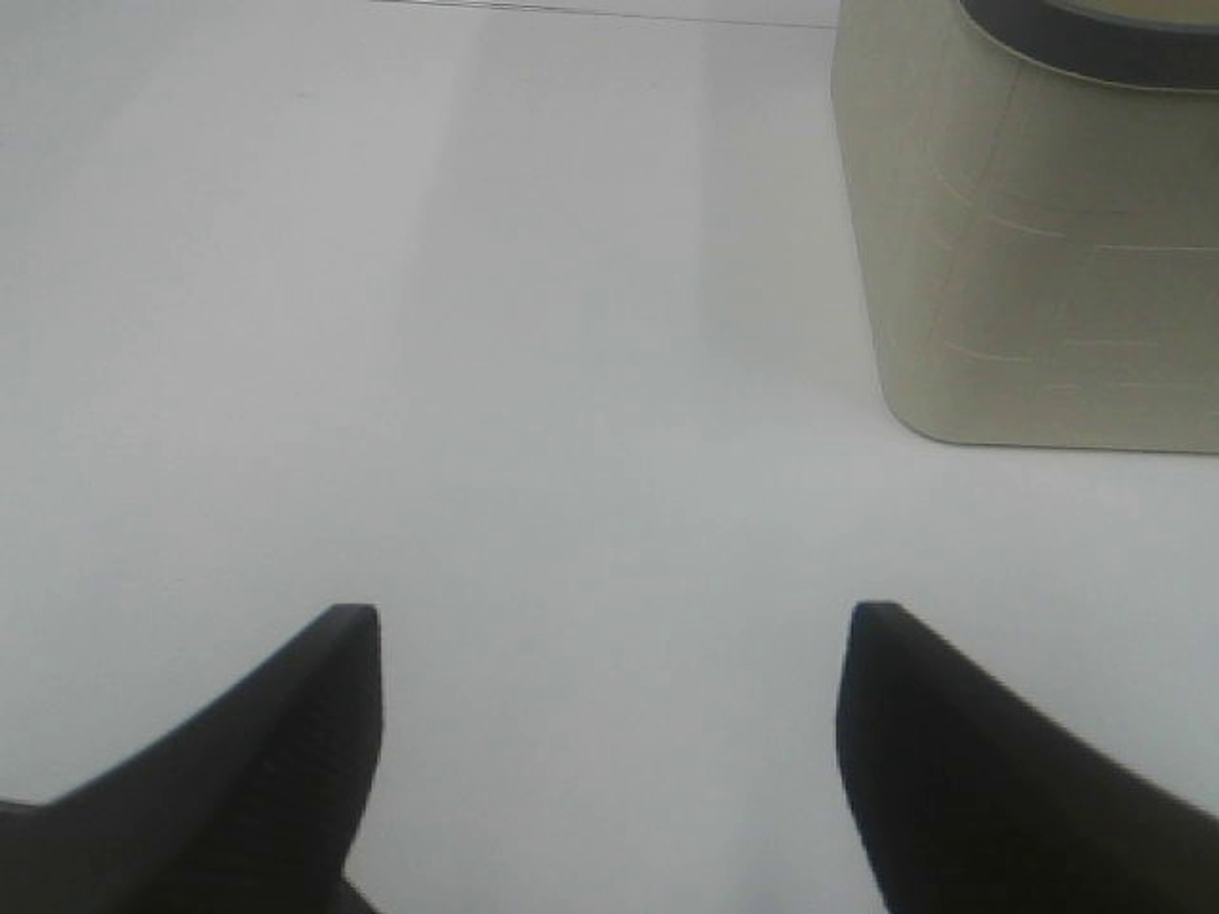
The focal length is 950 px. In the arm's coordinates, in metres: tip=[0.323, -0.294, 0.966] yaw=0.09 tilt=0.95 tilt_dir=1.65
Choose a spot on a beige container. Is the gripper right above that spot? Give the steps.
Beige container: at (1029, 286)
Where the gripper would land: below the image
Gap right in the image ≈ 0.162 m
Gap up in the image ≈ 0.197 m
Image right, in the arm's axes = (cos(yaw), sin(yaw)) = (cos(0.09), sin(0.09)) = (0.996, 0.090)
Image up, in the arm's axes = (-sin(yaw), cos(yaw)) = (-0.090, 0.996)
Move = gap right × image right + gap up × image up = 0.162 × (0.996, 0.090) + 0.197 × (-0.090, 0.996) = (0.144, 0.211) m
Target = tip + move = (0.323, -0.294) + (0.144, 0.211) = (0.467, -0.083) m
Length of the move = √(0.144² + 0.211²) = 0.255 m
Lined up (within 0.02 m)? 0.255 ≥ 0.02, so no
